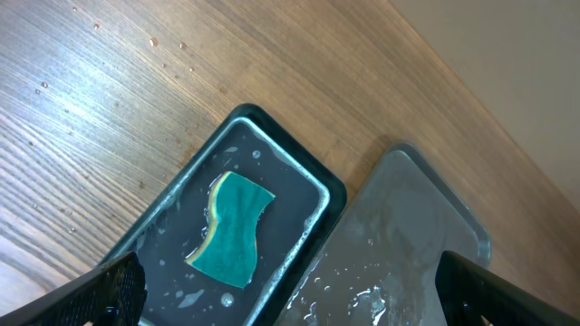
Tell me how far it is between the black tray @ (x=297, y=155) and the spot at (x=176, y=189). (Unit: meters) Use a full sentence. The spot at (x=176, y=189) lies at a distance from the black tray @ (x=297, y=155) of about 0.158 meters.
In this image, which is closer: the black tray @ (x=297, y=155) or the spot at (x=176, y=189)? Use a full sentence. In this photo, of the black tray @ (x=297, y=155) and the spot at (x=176, y=189), the one closer to the camera is the spot at (x=176, y=189).
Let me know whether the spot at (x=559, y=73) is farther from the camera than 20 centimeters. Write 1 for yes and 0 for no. 1
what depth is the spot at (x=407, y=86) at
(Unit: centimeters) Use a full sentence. In camera coordinates, the spot at (x=407, y=86) has a depth of 51.3 centimeters.
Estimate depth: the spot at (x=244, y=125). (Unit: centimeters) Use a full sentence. The distance from the camera to the spot at (x=244, y=125) is 37.6 centimeters.
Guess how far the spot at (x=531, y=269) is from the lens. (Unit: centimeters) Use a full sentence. The range from the camera to the spot at (x=531, y=269) is 59.4 centimeters.
